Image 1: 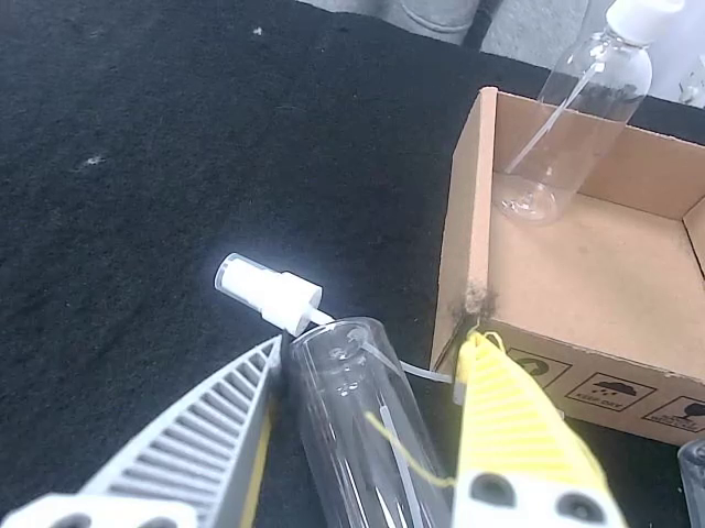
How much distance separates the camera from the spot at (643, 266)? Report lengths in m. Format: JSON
{"answer_m": 0.281}
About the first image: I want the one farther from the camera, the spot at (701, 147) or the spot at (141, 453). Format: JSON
{"answer": "spot at (701, 147)"}
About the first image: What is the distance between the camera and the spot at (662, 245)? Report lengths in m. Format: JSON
{"answer_m": 0.294}
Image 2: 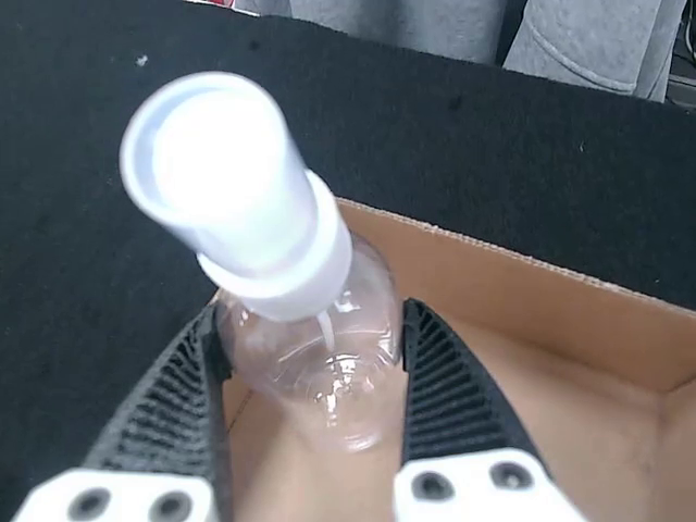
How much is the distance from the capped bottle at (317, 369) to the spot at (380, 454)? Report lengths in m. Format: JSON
{"answer_m": 0.085}
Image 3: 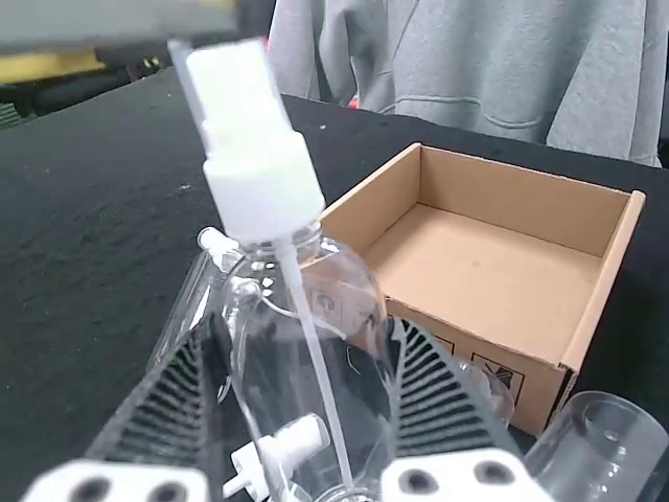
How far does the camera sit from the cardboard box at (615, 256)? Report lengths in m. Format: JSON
{"answer_m": 0.243}
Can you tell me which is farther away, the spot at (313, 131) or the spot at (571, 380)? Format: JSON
{"answer": "spot at (313, 131)"}
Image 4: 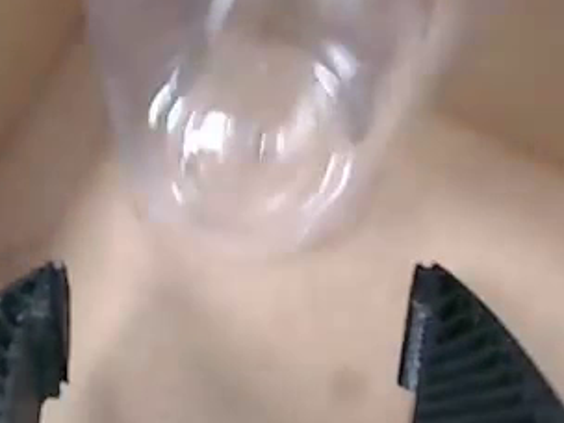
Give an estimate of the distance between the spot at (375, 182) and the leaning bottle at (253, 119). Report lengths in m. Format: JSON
{"answer_m": 0.027}
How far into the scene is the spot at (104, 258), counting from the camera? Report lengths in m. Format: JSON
{"answer_m": 0.155}
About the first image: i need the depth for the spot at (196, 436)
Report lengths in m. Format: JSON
{"answer_m": 0.093}
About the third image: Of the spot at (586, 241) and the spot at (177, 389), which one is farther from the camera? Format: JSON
{"answer": "spot at (586, 241)"}
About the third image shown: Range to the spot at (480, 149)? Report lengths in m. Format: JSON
{"answer_m": 0.457}
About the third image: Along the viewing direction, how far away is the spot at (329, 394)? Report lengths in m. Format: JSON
{"answer_m": 0.114}
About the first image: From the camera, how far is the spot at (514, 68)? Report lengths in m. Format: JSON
{"answer_m": 0.396}
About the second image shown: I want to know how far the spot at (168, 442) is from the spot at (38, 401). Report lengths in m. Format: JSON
{"answer_m": 0.159}
